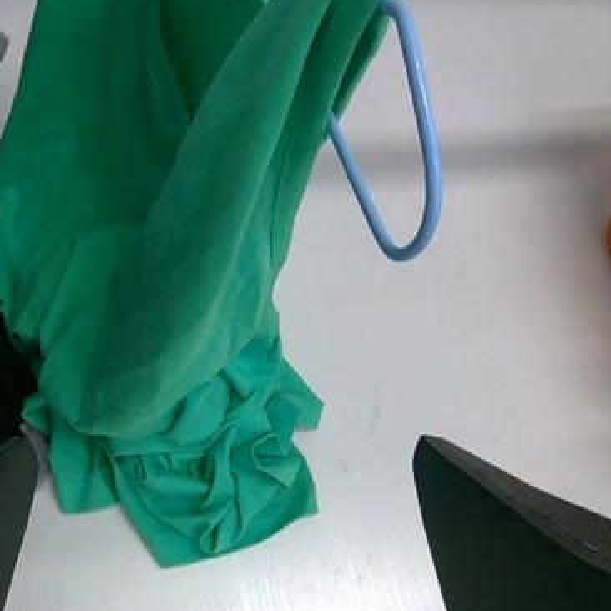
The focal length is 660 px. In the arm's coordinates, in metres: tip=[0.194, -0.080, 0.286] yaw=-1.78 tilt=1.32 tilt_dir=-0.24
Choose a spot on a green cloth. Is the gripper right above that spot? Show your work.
Green cloth: pixel (162, 141)
Going straight down, the gripper lands at: (177, 596)
Error right in the image ≈ -0.021 m
Error up in the image ≈ 0.217 m
Image right, in the arm's axes = (cos(yaw), sin(yaw)) = (cos(-1.78), sin(-1.78)) = (-0.208, -0.978)
Image up, in the arm's axes = (-sin(yaw), cos(yaw)) = (0.978, -0.208)
Move = error right × image right + error up × image up = -0.021 × (-0.208, -0.978) + 0.217 × (0.978, -0.208) = (0.217, -0.025) m
Goal = tip + move = (0.194, -0.080) + (0.217, -0.025) = (0.411, -0.105) m
Length of the move = √(0.217² + (-0.025)²) = 0.218 m
Lined up (within 0.02 m)? 0.218 ≥ 0.02, so no
